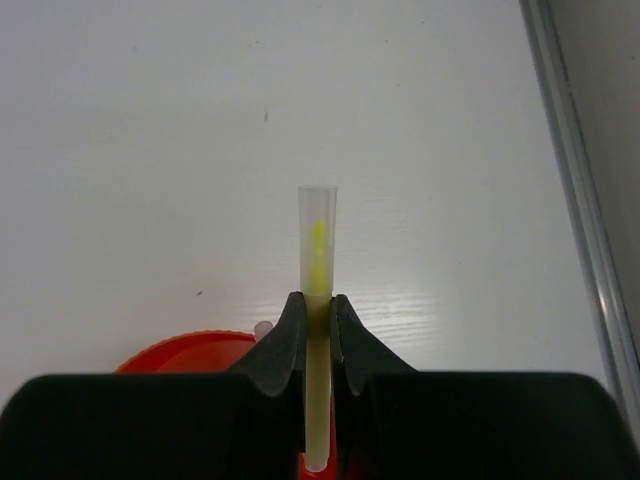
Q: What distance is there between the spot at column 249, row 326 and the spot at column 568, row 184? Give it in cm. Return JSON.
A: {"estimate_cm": 31.9}
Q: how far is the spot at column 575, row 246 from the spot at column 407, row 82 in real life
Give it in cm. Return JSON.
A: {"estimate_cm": 21.6}
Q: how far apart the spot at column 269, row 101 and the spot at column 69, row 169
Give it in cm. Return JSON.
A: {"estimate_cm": 17.7}
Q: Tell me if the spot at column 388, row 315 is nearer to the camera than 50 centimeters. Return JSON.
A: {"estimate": true}
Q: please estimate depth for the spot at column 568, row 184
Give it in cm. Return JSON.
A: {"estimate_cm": 36.9}
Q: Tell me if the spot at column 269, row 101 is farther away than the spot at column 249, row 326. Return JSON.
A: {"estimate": true}
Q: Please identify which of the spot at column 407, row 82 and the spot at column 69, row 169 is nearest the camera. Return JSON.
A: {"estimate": "spot at column 69, row 169"}
